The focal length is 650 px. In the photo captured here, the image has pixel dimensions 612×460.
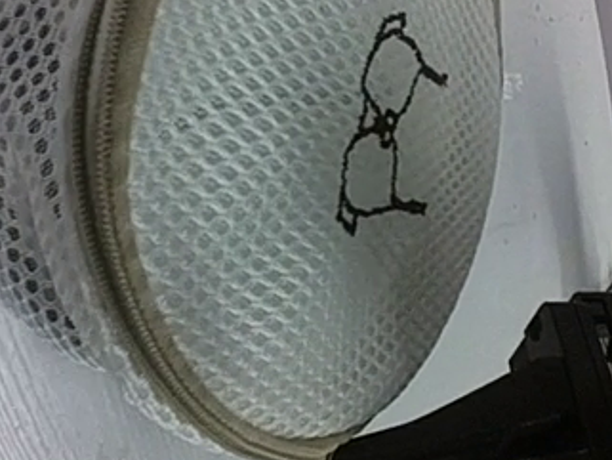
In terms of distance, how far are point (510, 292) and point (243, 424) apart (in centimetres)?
38.7

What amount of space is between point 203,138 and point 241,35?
0.066 feet

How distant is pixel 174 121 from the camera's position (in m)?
0.108

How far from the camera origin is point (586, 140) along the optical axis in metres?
0.590

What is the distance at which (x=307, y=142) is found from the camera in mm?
137

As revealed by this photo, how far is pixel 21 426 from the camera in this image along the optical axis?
0.751ft

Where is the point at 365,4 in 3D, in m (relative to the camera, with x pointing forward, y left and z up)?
(0.141, -0.013, 0.051)

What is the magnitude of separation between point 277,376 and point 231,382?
0.57 inches

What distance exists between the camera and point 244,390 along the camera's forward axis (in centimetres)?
13.5

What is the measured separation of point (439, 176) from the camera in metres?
0.185

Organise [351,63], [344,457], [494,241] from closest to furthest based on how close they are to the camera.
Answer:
[351,63] < [344,457] < [494,241]

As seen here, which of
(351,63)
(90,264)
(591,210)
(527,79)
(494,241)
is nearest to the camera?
(90,264)

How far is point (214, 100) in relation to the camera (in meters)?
0.115

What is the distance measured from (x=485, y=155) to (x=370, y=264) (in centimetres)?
6.6

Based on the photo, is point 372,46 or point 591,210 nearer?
point 372,46

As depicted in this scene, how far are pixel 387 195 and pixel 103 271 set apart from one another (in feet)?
0.269

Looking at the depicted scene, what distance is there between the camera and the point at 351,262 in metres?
0.159

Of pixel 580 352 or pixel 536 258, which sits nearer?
pixel 580 352

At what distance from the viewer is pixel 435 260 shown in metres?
0.192

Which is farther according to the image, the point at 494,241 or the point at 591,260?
the point at 591,260

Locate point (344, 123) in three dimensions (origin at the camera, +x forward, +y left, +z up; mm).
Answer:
(146, -9, 24)

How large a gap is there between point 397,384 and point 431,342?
2.1 centimetres

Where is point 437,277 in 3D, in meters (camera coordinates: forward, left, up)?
(0.194, -0.039, -0.015)
